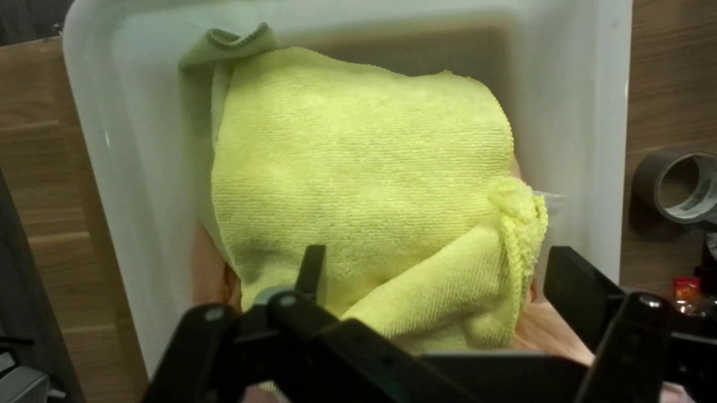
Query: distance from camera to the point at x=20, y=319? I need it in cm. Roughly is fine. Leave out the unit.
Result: 160
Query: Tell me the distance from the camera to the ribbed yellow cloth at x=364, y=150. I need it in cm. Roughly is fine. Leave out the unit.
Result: 22
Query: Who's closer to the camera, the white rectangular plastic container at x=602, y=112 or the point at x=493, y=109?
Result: white rectangular plastic container at x=602, y=112
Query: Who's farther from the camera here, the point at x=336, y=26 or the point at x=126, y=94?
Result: point at x=336, y=26
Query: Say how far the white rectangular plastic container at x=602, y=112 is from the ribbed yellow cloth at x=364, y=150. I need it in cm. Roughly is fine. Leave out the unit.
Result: 11
